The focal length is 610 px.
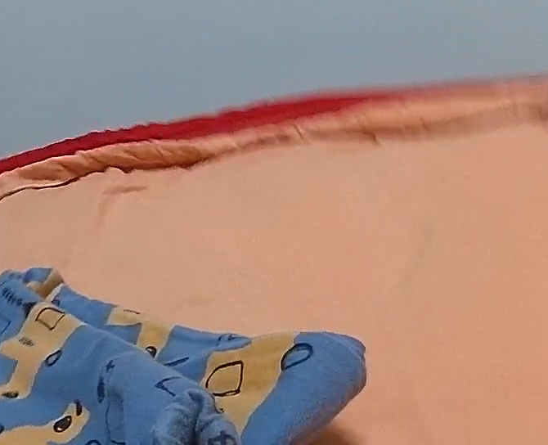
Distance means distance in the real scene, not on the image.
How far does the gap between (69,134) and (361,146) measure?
123.6 centimetres

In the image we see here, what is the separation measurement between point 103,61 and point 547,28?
1079 mm

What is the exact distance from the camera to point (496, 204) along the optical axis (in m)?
0.351

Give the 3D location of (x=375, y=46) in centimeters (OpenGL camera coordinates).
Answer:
(24.2, 42.0, -139.1)

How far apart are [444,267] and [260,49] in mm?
1206

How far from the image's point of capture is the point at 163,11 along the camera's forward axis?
4.570 feet

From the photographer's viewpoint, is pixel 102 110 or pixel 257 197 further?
pixel 102 110

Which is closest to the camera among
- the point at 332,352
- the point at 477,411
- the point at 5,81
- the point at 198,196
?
the point at 332,352

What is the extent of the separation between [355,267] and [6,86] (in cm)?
145.3

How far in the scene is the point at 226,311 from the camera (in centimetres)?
29.5

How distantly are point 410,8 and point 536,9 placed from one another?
310 millimetres

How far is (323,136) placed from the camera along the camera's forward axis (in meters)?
0.492

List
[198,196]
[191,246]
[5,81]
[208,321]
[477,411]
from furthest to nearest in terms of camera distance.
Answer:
[5,81] > [198,196] > [191,246] > [208,321] > [477,411]

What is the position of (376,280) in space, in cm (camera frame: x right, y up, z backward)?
(5.0, -2.8, -29.7)

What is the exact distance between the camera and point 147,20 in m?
1.403

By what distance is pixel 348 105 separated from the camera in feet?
1.897

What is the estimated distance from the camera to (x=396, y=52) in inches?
54.83

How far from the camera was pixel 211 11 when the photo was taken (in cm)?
138.7

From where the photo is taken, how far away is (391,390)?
22.7 centimetres

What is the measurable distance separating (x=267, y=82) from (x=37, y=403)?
1.309 meters

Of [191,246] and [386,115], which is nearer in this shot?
[191,246]

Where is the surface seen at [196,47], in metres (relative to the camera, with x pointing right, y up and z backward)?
(-0.174, 0.427, -1.424)

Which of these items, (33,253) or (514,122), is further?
(514,122)
